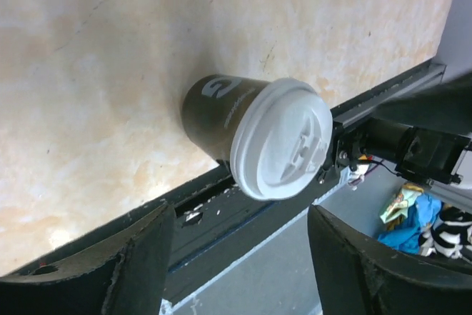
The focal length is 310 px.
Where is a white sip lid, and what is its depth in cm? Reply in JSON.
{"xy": [282, 138], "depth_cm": 20.3}
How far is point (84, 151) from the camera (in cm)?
22.2
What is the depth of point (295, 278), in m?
0.56
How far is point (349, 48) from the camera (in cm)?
39.7
